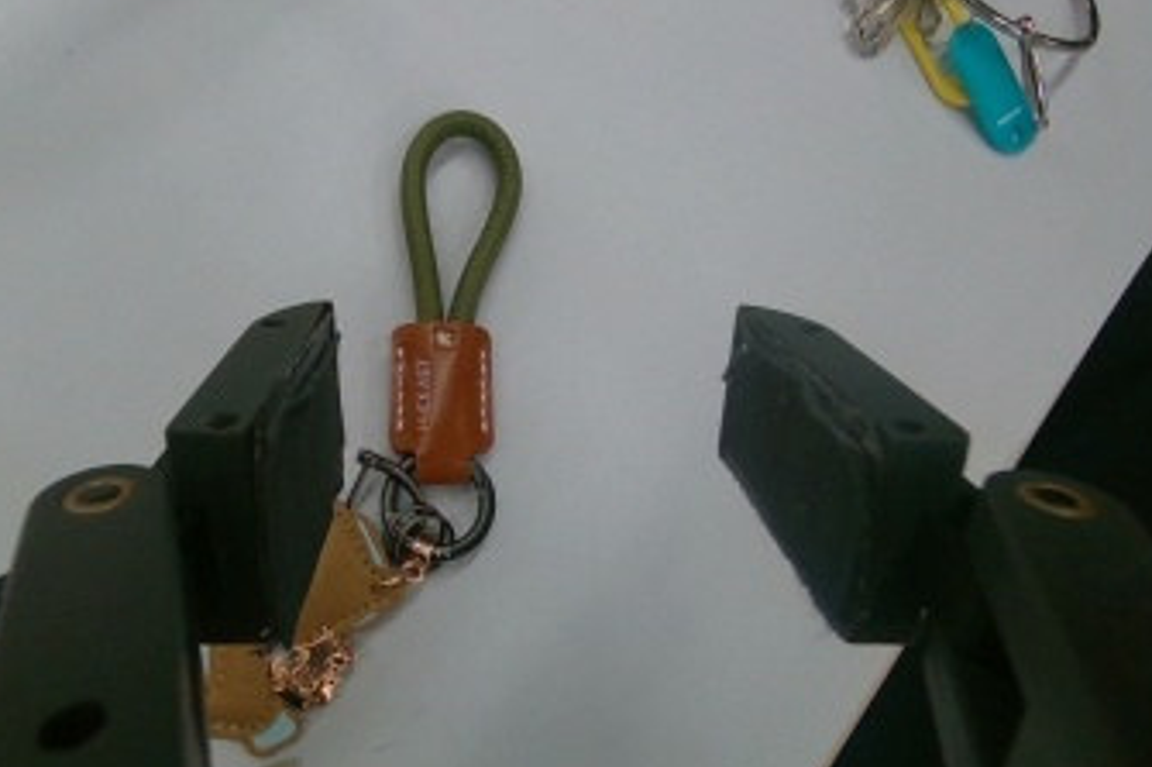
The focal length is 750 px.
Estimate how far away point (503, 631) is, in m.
0.18
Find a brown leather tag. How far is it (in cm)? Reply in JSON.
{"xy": [441, 349], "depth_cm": 18.6}
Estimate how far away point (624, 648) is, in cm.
18.6
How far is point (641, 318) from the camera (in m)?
0.21
